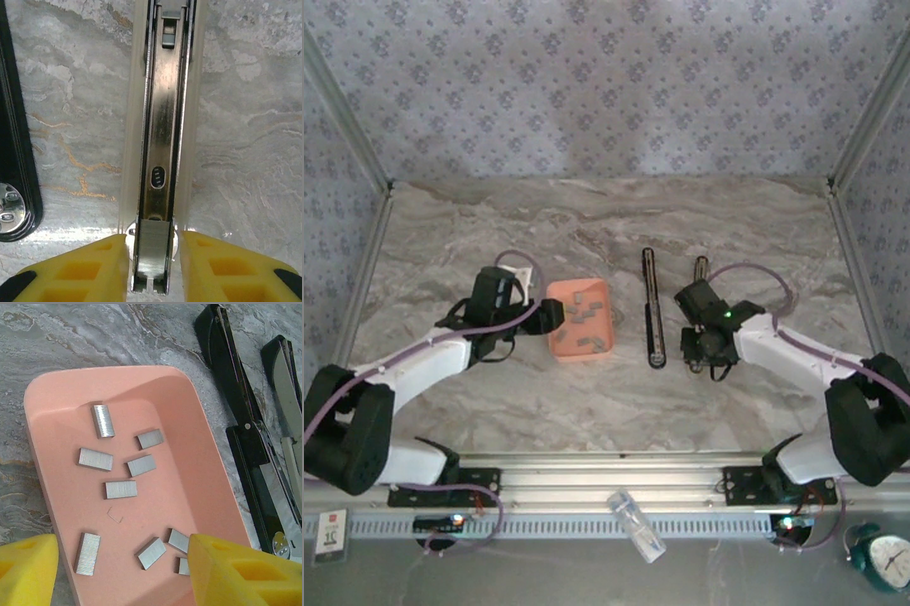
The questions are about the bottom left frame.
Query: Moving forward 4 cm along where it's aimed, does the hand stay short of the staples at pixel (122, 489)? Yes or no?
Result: Yes.
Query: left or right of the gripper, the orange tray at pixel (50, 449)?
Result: Left, as far as I can tell.
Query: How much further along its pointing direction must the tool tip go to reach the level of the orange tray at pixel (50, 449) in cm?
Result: 8.8 cm or so.
